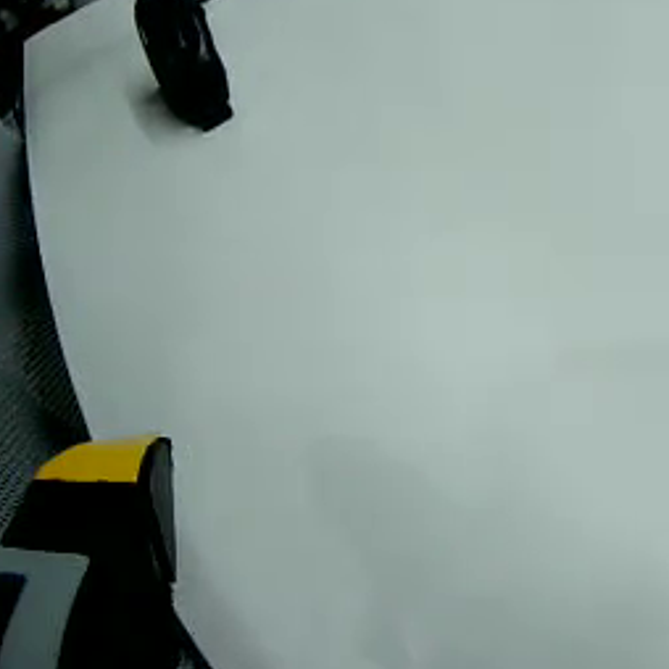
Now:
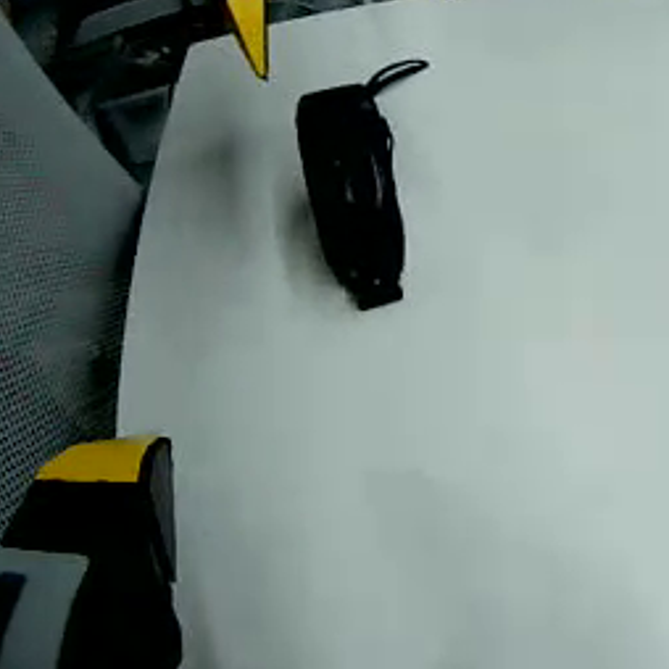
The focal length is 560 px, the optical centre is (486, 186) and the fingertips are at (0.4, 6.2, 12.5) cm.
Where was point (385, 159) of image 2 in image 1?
[204, 21]
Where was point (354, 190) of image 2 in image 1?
[185, 39]
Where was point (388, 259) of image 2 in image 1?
[217, 93]
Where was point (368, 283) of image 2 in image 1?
[206, 115]
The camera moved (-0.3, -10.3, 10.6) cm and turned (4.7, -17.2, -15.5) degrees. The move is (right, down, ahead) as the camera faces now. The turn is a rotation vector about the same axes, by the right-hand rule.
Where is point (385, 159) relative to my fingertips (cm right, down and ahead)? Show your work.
Same point in image 1: (204, 21)
Lens distortion: too large to triangulate
Depth ≈ 27.7 cm
Right of the camera = (x - centre x) * depth / focal length = (385 - 486) * 27.7 / 560 = -5.0 cm
Down from the camera = (y - centre y) * depth / focal length = (159 - 186) * 27.7 / 560 = -1.3 cm
From the fingertips = (right, down, depth) - fingertips = (-5.0, -1.3, 27.7) - (0.4, 6.2, 12.5) = (-5.4, -7.5, 15.2) cm
Between the fingers? no
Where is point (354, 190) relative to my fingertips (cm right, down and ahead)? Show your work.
Same point in image 1: (185, 39)
Lens distortion: too large to triangulate
Depth ≈ 26.9 cm
Right of the camera ≈ -6.5 cm
Down from the camera ≈ 0.2 cm
From the fingertips = (right, down, depth) - fingertips = (-6.5, 0.2, 26.9) - (0.4, 6.2, 12.5) = (-6.9, -6.0, 14.4) cm
Between the fingers? no
